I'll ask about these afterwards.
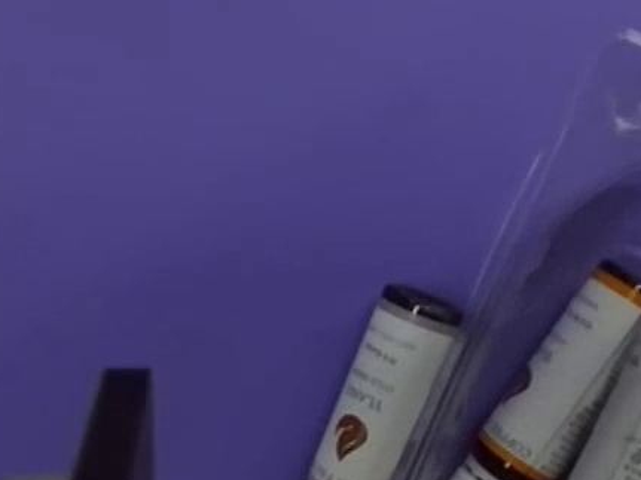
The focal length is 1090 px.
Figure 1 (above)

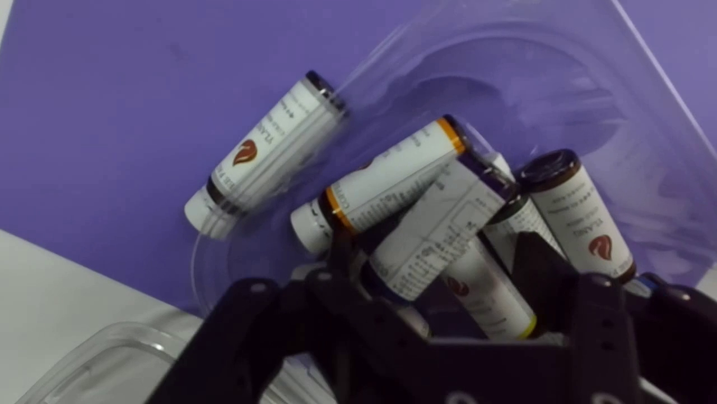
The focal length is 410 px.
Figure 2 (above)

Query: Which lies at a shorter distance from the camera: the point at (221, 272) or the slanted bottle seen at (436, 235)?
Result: slanted bottle seen at (436, 235)
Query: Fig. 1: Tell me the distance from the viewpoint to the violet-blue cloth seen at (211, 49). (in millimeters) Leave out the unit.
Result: 296
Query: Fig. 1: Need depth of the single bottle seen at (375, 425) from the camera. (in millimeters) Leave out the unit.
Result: 286
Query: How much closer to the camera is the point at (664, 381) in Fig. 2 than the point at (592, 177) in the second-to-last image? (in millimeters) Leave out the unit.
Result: 189
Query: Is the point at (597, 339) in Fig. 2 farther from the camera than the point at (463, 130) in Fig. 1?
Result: no
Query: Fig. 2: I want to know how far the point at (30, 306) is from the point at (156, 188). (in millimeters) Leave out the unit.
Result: 91
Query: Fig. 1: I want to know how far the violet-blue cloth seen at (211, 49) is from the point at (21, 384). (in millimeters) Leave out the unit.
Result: 109
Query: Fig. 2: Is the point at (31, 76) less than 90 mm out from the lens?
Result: no
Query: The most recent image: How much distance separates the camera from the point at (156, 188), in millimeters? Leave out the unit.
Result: 185
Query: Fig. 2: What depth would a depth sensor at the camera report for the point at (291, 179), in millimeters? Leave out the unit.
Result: 172
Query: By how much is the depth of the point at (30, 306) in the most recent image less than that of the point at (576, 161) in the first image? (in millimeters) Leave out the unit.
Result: 102
